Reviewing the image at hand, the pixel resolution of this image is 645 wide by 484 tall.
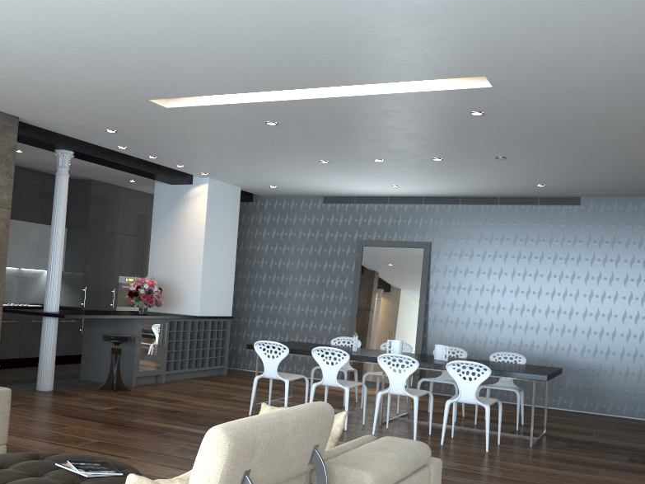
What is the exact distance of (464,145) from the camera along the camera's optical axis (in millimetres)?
7607

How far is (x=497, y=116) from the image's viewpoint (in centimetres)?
639

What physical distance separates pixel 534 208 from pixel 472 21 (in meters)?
6.76

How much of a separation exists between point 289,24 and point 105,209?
836 cm

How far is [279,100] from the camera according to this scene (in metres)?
6.31

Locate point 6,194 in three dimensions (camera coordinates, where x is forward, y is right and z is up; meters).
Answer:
(7.46, -3.26, 0.49)

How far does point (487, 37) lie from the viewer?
179 inches

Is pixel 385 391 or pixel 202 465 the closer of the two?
pixel 202 465

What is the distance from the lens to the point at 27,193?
1112cm

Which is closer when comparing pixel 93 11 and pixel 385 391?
pixel 93 11

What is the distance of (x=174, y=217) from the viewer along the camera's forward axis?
1106cm

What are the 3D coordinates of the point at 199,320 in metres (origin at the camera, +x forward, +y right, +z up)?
(10.82, -1.83, -1.17)

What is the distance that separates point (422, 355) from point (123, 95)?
14.8 feet

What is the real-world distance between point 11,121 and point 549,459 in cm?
625

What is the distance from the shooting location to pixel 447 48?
4782mm

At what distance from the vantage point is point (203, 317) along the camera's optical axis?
10.8m

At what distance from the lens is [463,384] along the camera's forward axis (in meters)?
6.98

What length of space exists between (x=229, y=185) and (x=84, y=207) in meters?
2.48

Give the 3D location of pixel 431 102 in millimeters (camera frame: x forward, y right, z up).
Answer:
(6079, 893, 1144)

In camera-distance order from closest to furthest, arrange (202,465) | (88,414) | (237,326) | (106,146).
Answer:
(202,465) → (88,414) → (106,146) → (237,326)

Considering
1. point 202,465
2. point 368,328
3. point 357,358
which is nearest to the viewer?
point 202,465

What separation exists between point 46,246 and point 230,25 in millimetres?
7986

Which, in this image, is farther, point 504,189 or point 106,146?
point 504,189
